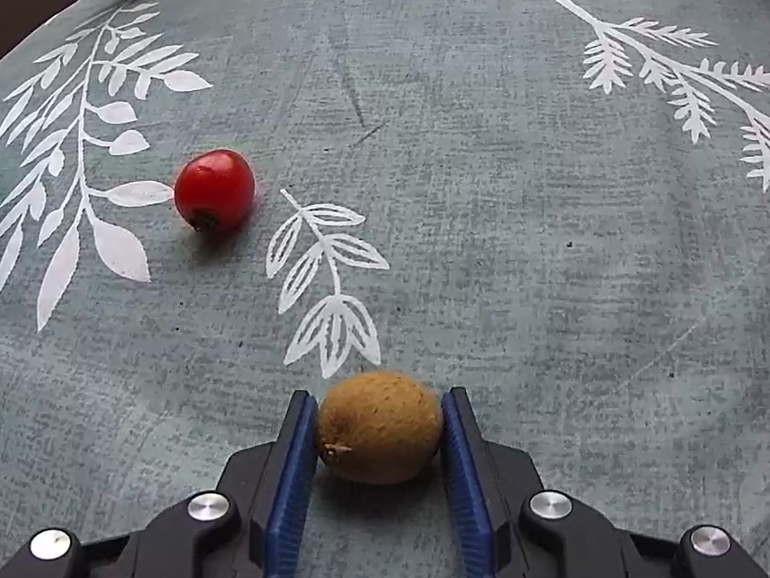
**Question:** So how far away from us is the small red tomato at (212, 192) in this picture? Answer in centimetres.
**Answer:** 17.1

**Question:** the yellowish fruit at (376, 423) how wide
Answer in centimetres.
**Answer:** 2.7

**Question:** distance from camera to the yellowish fruit at (376, 423)? Answer in centimetres.
**Answer:** 10.9

